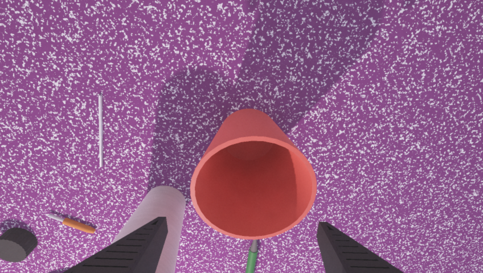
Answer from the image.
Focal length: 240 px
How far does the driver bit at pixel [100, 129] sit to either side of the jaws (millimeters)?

left 142

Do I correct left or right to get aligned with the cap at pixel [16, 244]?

left

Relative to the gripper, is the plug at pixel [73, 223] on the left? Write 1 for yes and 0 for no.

1

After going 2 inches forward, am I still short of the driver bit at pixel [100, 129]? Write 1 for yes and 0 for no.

1

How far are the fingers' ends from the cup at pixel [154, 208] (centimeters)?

11.8

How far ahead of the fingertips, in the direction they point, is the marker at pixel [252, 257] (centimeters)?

10.3

